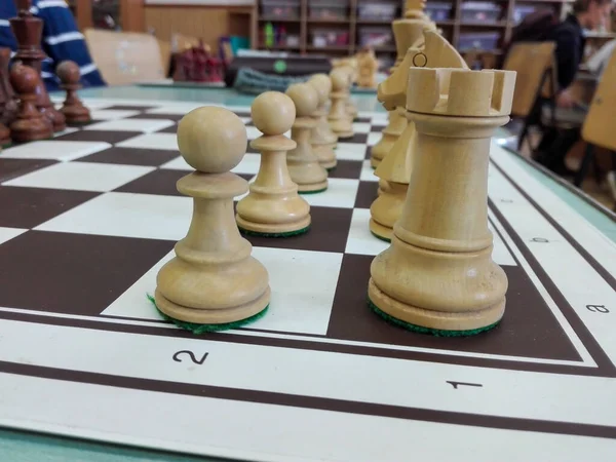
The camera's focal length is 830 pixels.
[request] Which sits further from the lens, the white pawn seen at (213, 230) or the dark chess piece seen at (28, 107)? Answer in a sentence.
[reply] Out of the dark chess piece seen at (28, 107) and the white pawn seen at (213, 230), the one further from the camera is the dark chess piece.
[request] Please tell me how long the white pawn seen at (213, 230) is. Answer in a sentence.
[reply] Physically, the white pawn seen at (213, 230) is about 6.0 centimeters in length.
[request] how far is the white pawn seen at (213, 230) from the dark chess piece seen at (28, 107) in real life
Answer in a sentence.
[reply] The distance separating the dark chess piece seen at (28, 107) and the white pawn seen at (213, 230) is roughly 25.2 centimeters.
